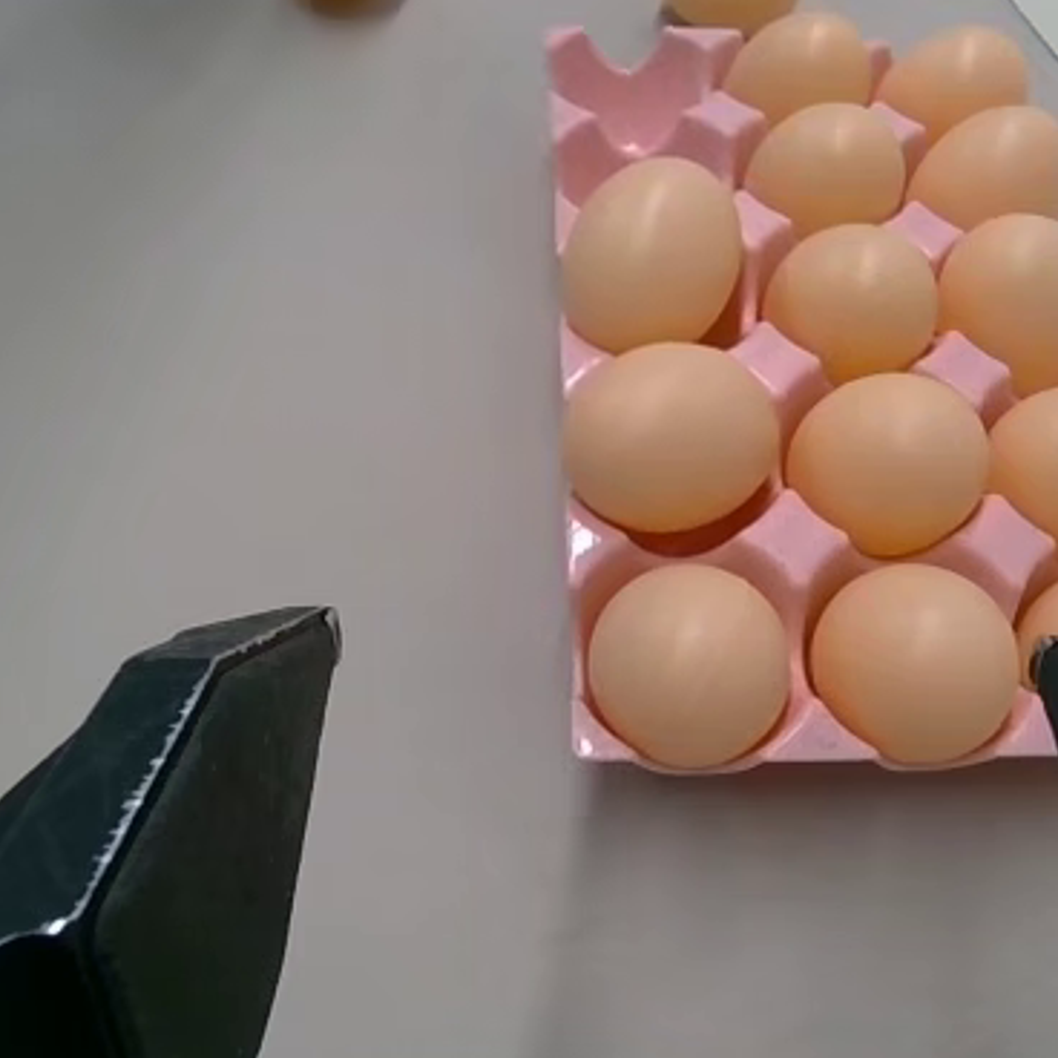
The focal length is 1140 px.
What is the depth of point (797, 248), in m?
0.274
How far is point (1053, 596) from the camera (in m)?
0.231
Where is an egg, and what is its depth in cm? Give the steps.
Location: (688, 645)
Edge pixels: (688, 564), (688, 769)
Apparent span = 769 - 564 = 205 px
True span ~ 3.9 cm
Distance from the camera = focal length * true span / apparent span = 1140 * 3.9 / 205 = 21.7 cm
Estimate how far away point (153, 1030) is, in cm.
6.2
